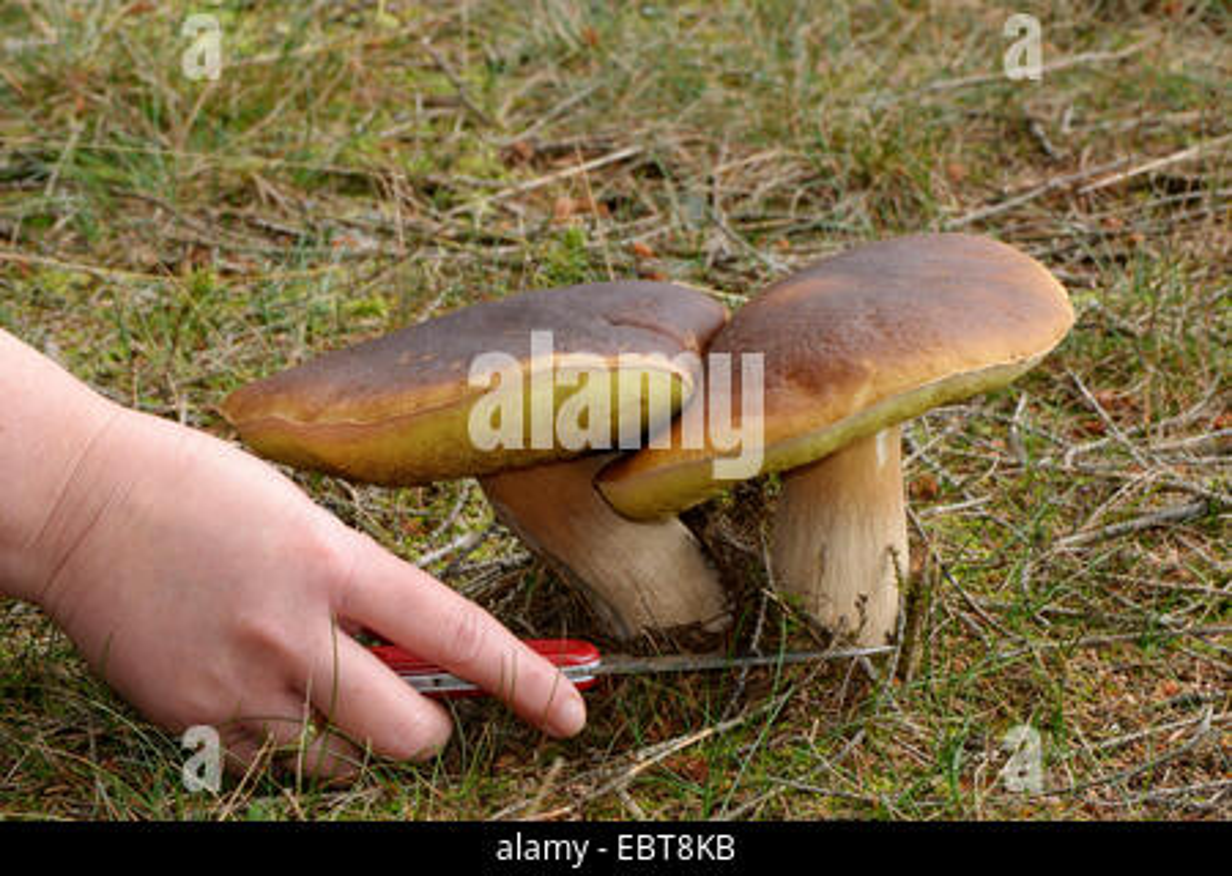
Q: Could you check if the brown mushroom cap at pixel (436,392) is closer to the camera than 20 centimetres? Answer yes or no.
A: no
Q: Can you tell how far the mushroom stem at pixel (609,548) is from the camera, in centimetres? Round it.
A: Its depth is about 59 centimetres.
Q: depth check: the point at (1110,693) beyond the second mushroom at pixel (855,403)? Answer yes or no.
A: yes
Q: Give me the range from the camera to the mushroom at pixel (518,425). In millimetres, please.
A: The camera is 524 millimetres from the mushroom at pixel (518,425).
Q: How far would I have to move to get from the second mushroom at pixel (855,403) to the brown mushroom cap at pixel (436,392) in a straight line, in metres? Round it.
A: 0.11 metres or so.
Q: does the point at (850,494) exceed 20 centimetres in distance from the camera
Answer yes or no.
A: yes
